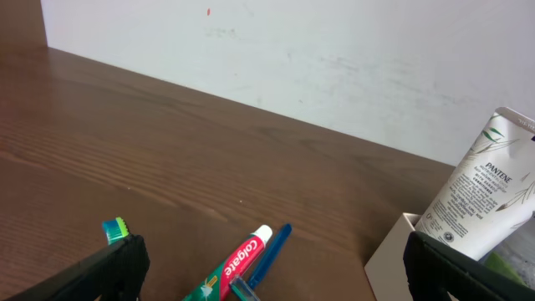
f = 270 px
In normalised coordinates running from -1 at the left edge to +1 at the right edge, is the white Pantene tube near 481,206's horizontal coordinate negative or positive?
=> positive
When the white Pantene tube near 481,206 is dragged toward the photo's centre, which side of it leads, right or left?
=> left
